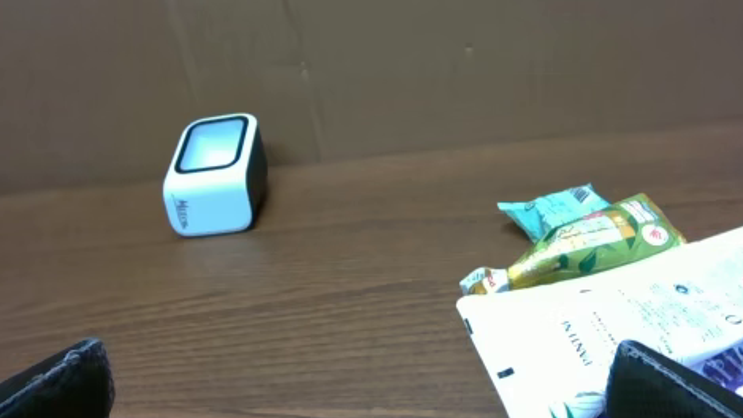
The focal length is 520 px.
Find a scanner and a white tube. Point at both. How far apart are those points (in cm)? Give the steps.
Scanner: pixel (216, 176), depth: about 50.9 cm
White tube: pixel (678, 301), depth: about 23.6 cm
Offset in the image plane: about 29.4 cm
Depth offset = 50.9 - 23.6 = 27.3 cm
Straight-line distance = sqrt(offset in the image plane^2 + depth offset^2) = sqrt(29.4^2 + 27.3^2) = 40.1 cm
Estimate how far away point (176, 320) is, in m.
0.41
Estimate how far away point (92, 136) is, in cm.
69.9
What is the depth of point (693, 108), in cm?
55.9
